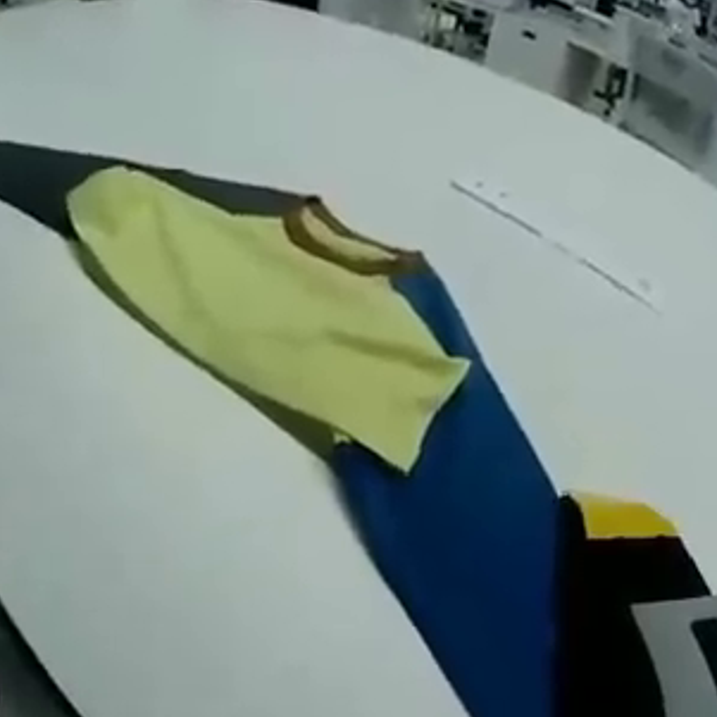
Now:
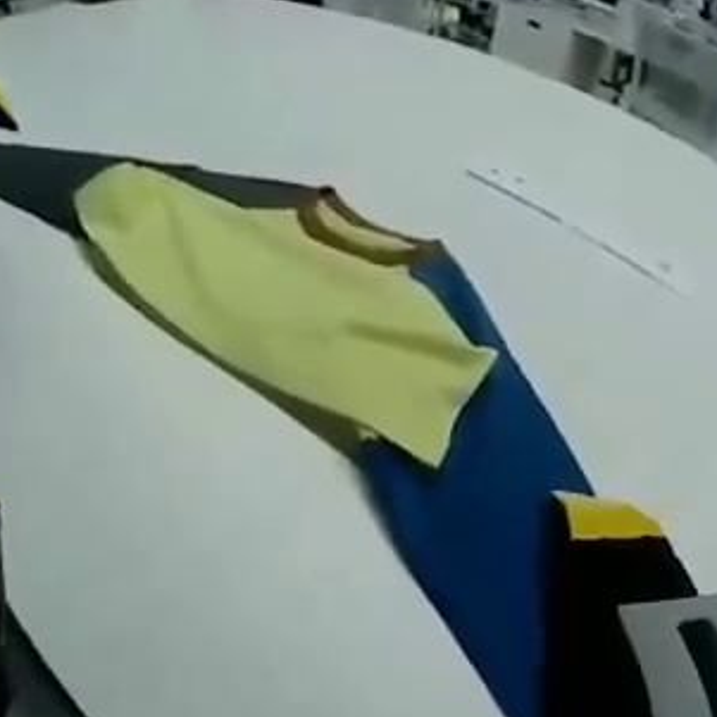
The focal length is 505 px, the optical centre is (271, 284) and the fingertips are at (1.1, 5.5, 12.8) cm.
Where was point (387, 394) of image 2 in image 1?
[363, 401]
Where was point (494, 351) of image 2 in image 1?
[468, 362]
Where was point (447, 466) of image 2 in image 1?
[417, 472]
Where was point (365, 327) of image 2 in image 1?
[345, 335]
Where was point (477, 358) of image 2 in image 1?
[451, 368]
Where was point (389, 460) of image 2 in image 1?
[362, 465]
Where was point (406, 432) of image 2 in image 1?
[380, 438]
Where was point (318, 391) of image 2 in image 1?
[297, 396]
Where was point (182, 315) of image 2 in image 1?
[167, 318]
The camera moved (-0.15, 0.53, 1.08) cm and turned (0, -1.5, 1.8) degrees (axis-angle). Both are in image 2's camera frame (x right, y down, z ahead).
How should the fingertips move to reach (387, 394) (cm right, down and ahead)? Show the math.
Match in image 1: (363, 401)
Lens distortion: small
Corrected for the turn = (363, 401) rotated by (0, 1.5, -1.8) degrees = (380, 398)
Disparity in x = 380 - 387 = -7 px, too small to triangulate
Estimated depth: about 28.6 cm
Right of the camera: about 6.8 cm
Down from the camera: about 6.4 cm
From the fingertips = (right, down, depth) - fingertips = (6.8, 6.4, 28.6) - (1.1, 5.5, 12.8) = (5.7, 0.9, 15.8) cm
Between the fingers? no
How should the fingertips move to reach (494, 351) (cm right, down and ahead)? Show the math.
Match in image 1: (468, 362)
Lens distortion: too large to triangulate
Estimated depth: about 30.7 cm
Right of the camera: about 14.6 cm
Down from the camera: about 4.4 cm
From the fingertips = (right, down, depth) - fingertips = (14.6, 4.4, 30.7) - (1.1, 5.5, 12.8) = (13.5, -1.1, 17.9) cm
Between the fingers? no
